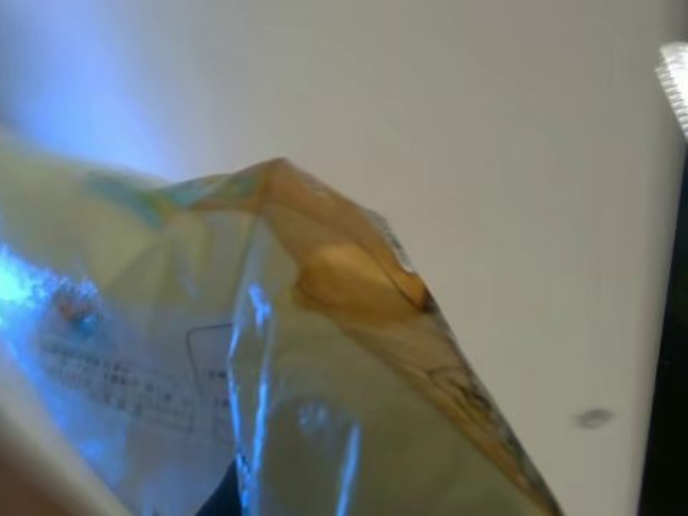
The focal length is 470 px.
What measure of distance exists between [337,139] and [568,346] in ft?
0.583

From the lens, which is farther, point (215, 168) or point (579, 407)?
point (579, 407)

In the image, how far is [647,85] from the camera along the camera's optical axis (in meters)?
0.217

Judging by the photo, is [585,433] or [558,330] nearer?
[558,330]

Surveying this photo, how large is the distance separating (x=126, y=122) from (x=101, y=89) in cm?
1.4

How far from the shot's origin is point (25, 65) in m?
0.159

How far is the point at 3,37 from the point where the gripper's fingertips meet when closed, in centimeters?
17.2

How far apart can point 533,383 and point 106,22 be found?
10.87 inches

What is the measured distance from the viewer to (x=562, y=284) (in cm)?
25.2

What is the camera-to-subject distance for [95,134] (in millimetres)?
174

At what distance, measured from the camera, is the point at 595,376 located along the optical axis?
0.282 meters

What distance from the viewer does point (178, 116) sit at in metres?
0.175

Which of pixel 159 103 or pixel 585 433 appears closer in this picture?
pixel 159 103

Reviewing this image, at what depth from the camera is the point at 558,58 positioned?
0.203m

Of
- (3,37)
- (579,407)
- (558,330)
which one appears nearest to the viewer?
(3,37)

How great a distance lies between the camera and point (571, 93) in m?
0.210

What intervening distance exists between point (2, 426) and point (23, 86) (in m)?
0.204

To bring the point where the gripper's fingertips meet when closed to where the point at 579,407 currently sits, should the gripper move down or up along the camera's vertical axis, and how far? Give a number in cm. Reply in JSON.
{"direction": "down", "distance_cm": 5.6}

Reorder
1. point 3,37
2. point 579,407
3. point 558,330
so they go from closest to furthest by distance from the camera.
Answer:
point 3,37, point 558,330, point 579,407

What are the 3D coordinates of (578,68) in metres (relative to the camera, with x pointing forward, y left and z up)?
(0.207, -0.100, 0.081)

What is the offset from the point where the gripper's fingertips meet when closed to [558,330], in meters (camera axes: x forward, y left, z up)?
(0.169, -0.125, -0.005)

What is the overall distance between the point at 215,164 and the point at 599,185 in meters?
0.180

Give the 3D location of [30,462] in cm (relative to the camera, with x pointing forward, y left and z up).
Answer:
(27.0, 19.3, -12.6)

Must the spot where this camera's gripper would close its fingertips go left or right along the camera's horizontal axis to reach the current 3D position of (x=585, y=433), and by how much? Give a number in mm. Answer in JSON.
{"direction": "right", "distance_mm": 158}

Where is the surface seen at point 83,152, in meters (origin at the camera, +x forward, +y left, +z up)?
(0.177, 0.104, 0.042)

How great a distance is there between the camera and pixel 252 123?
18.3 cm

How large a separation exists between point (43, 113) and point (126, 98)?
3.3 cm
